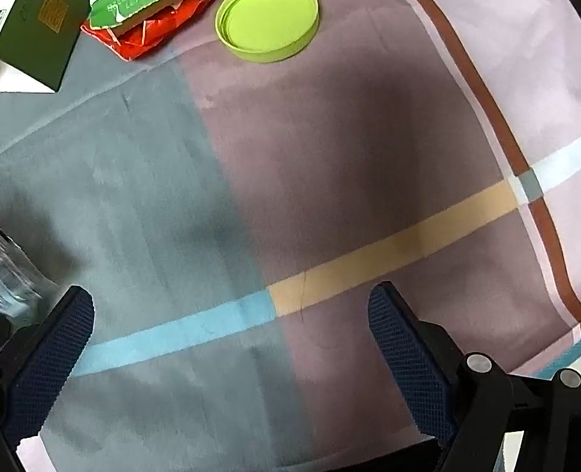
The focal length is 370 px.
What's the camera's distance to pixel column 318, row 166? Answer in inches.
6.7 inches
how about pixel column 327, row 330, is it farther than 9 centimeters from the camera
yes
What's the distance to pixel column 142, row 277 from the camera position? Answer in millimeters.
173 millimeters
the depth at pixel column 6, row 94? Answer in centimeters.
19.1 centimeters
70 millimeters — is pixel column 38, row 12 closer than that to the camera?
no
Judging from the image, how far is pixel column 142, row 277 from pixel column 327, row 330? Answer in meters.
0.094 meters
